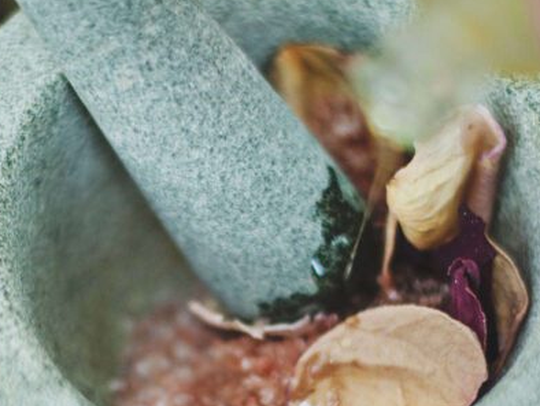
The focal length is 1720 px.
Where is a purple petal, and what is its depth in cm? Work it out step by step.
Pixel: (468, 296)
Endpoints: (458, 258), (483, 347)
Size in the image = √((483 - 458)² + (347 - 258)²) = 92 px
Real size ≈ 1.5 cm
Distance = focal length × real size / size in the image = 1720 × 1.5 / 92 = 28.0 cm
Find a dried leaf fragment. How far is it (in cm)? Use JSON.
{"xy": [384, 379], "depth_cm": 28.6}
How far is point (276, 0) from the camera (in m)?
0.306
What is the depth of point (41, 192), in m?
0.296
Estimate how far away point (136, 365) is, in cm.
32.8
